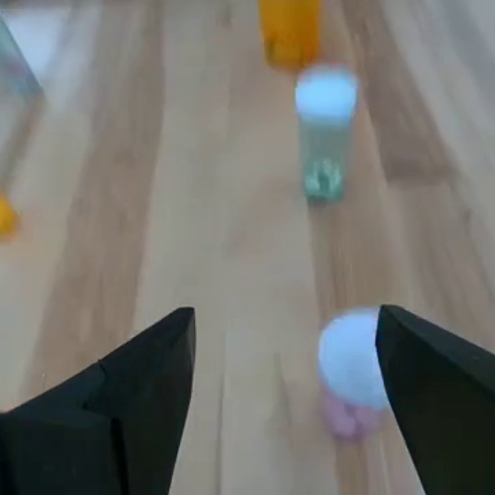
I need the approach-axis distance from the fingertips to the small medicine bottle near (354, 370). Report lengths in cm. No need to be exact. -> 1 centimeter
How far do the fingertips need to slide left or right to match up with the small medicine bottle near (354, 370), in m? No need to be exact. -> 0.02 meters to the right
